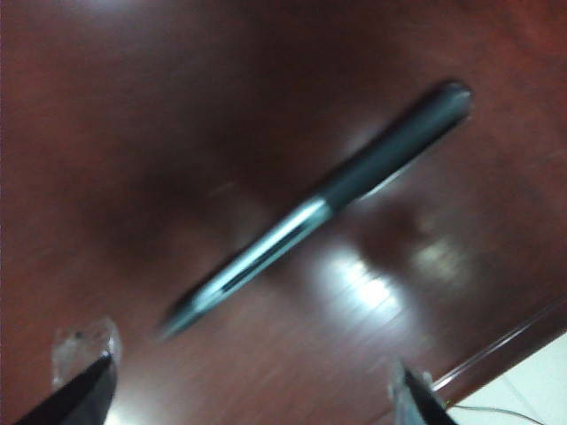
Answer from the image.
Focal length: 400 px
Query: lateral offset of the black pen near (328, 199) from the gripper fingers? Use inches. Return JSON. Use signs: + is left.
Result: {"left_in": -0.9}
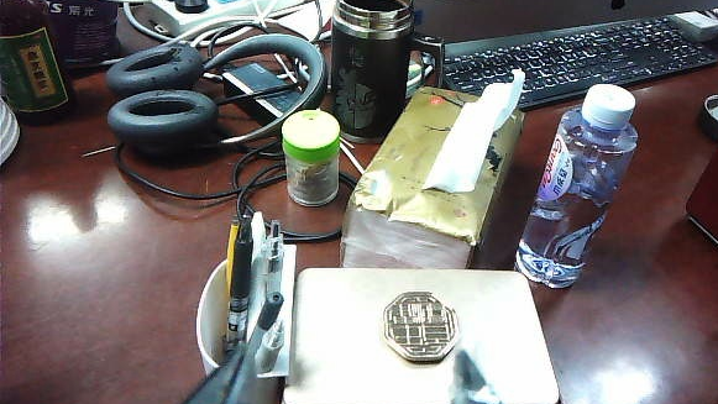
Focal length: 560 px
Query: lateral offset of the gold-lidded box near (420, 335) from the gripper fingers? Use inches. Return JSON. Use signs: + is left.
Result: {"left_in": -0.6}
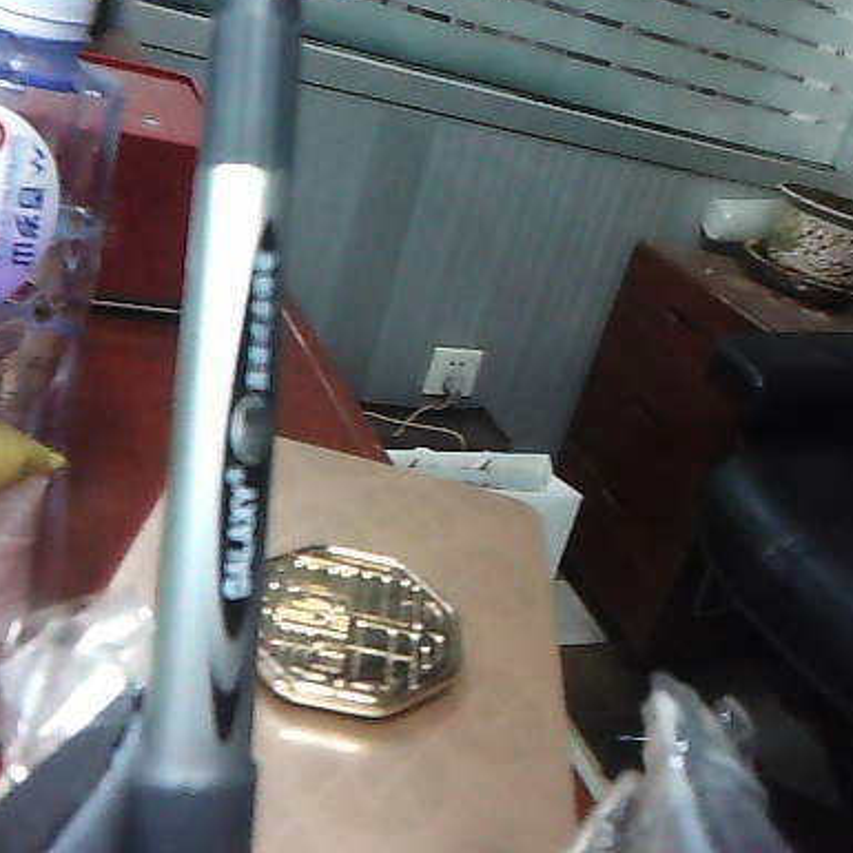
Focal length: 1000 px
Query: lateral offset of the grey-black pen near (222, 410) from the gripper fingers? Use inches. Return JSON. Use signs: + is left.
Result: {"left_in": 0.5}
